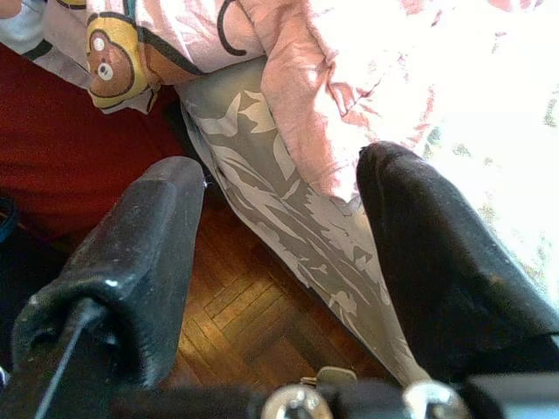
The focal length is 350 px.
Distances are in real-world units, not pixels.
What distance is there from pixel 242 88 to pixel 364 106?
0.365ft

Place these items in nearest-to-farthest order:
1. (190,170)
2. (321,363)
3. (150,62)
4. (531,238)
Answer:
1. (190,170)
2. (531,238)
3. (150,62)
4. (321,363)

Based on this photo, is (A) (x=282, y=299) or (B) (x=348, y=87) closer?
(B) (x=348, y=87)

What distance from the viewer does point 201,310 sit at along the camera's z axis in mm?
625

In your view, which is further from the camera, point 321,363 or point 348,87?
point 321,363

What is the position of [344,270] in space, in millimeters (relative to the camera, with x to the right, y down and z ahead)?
(65, 60, 327)

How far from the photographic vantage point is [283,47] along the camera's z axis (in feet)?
0.77

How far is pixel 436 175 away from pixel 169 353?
0.07 meters

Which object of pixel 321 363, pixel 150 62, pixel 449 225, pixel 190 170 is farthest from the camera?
pixel 321 363

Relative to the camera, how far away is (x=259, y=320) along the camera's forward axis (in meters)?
0.60

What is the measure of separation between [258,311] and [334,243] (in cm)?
35.3

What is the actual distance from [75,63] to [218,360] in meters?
0.48

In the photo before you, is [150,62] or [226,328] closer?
[150,62]

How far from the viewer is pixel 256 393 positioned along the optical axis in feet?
0.16

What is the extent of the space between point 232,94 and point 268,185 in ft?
0.30

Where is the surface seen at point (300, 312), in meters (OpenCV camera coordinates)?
(0.043, 0.184, 0.599)

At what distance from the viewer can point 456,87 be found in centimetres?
22.1

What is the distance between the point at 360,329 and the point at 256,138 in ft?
0.79

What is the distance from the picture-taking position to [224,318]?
612 mm

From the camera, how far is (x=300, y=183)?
0.901 ft

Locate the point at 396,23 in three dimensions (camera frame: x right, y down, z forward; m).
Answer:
(0.076, -0.115, 0.217)

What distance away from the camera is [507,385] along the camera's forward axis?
0.05 metres

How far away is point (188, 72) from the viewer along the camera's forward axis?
0.921 ft
